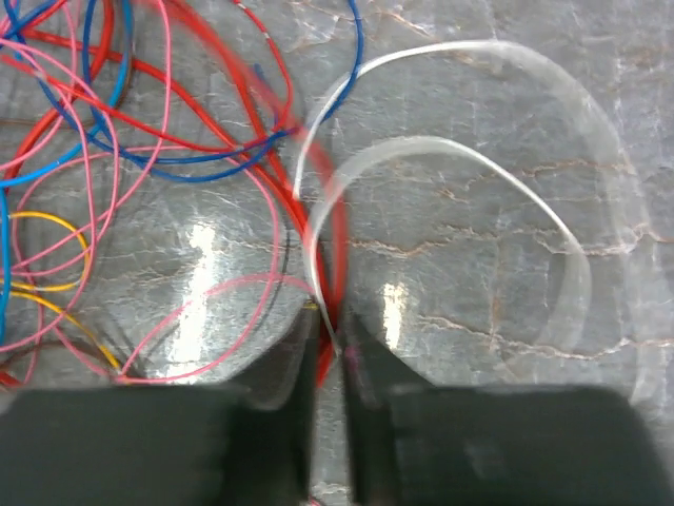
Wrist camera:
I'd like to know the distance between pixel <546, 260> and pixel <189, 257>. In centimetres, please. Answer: 13.4 centimeters.
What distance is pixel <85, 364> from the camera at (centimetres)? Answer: 15.2 centimeters.
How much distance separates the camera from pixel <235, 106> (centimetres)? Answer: 15.4 centimeters.
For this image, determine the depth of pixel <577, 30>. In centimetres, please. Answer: 15.5 centimeters.
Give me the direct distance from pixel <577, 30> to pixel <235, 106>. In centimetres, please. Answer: 13.3 centimeters.
